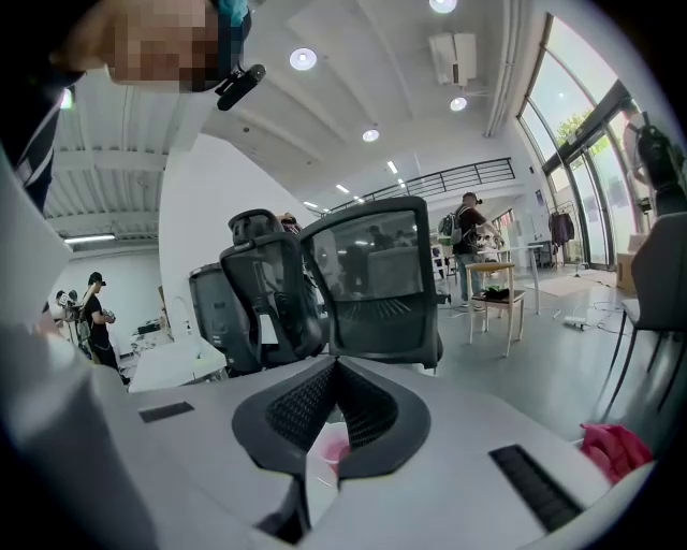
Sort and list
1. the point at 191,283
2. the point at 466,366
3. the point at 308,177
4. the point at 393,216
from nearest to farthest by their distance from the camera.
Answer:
the point at 393,216
the point at 466,366
the point at 191,283
the point at 308,177

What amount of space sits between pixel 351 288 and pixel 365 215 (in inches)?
11.28

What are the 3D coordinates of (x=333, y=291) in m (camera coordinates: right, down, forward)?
(-0.040, 0.072, 0.686)

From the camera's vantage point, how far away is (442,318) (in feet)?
6.236

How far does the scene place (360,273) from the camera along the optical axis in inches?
23.08

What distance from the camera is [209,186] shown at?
1.620 m

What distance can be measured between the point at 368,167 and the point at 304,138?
232.6cm

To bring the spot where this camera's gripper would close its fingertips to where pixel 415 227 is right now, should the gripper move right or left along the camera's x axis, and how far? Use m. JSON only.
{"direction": "right", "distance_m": 0.224}

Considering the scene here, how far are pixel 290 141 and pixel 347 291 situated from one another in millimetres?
5501

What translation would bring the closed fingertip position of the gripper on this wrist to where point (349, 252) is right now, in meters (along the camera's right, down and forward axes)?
(0.030, -0.129, 0.455)

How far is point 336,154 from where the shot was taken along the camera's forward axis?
4.931 metres

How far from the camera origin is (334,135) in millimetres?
4369

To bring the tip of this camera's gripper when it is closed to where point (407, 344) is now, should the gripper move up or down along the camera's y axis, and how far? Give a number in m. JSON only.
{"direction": "down", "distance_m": 0.202}

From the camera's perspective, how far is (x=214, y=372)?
1.845 ft

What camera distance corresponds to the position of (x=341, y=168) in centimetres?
516.7

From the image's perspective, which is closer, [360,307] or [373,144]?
[360,307]

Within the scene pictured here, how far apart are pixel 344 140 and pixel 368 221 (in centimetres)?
592.4

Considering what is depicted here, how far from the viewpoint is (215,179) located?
170.1 centimetres

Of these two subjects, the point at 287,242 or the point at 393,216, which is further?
the point at 287,242

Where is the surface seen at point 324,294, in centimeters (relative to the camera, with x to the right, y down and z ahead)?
(-8.0, 8.9, 71.1)

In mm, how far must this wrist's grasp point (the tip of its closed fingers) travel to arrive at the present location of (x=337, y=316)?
634

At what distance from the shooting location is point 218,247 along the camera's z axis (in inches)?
66.08

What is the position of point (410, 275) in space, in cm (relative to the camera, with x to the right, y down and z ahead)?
(23.2, 0.2, 53.1)

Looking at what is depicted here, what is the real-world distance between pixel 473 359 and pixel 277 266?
1396 mm

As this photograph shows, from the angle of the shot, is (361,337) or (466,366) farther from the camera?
(466,366)

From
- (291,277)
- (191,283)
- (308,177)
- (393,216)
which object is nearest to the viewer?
(393,216)

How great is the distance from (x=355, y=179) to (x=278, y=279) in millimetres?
5794
